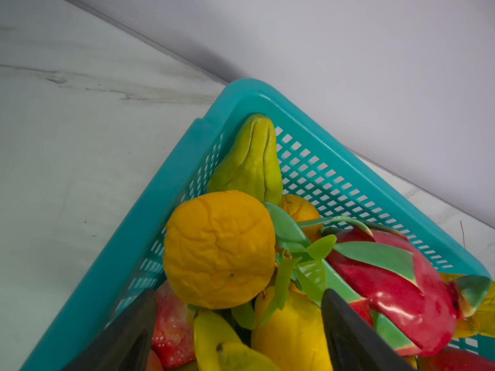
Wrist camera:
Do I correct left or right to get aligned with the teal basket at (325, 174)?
Looks like right.
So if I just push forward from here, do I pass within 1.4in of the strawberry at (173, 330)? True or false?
false
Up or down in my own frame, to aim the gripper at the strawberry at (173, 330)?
The gripper should go down.
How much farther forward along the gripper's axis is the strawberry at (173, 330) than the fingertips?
The strawberry at (173, 330): 2.7cm.
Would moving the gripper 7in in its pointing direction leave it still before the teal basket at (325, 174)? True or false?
false
